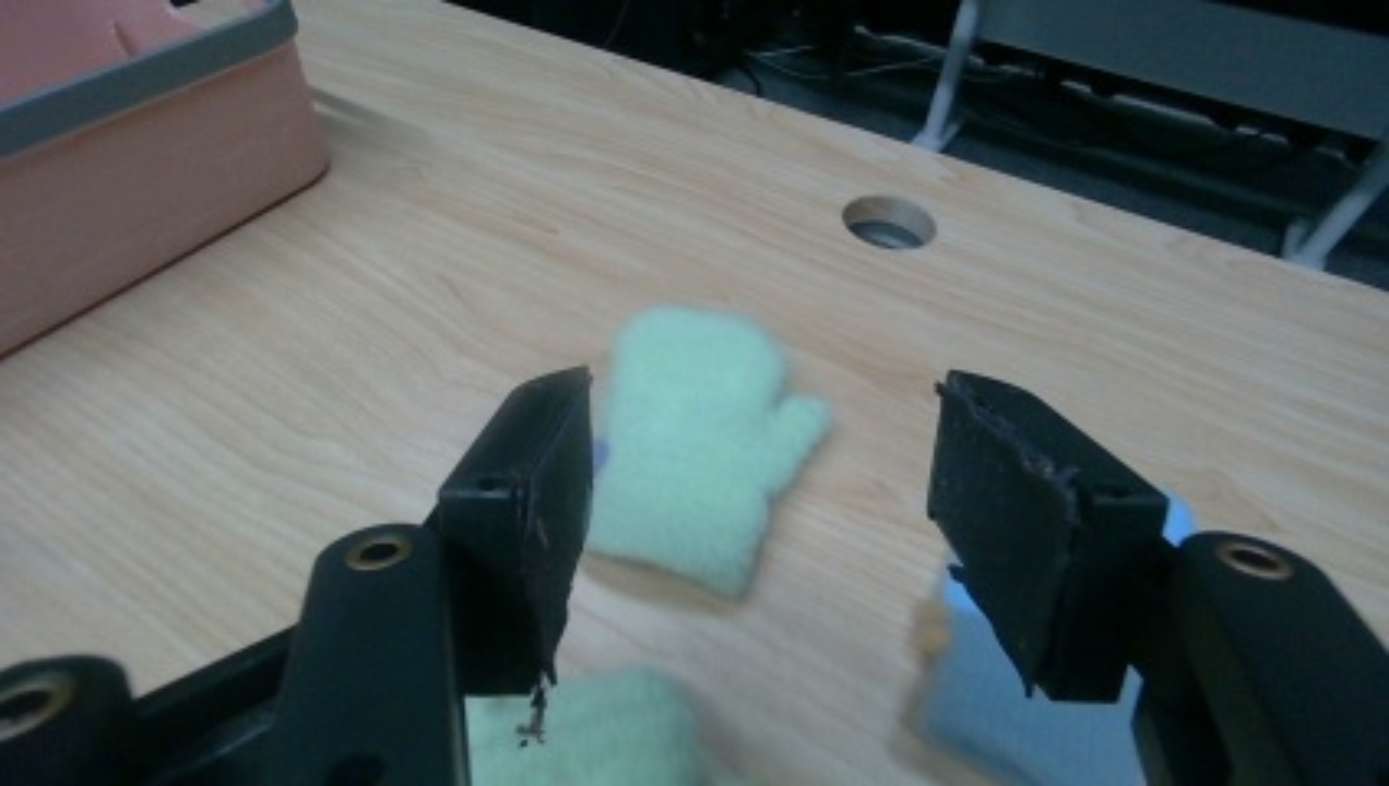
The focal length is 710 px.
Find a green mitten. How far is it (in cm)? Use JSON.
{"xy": [712, 440], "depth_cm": 25.0}
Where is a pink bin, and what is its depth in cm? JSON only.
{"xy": [162, 139], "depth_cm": 30.4}
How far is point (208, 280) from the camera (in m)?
0.329
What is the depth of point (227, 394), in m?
0.283
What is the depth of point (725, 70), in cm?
181.5
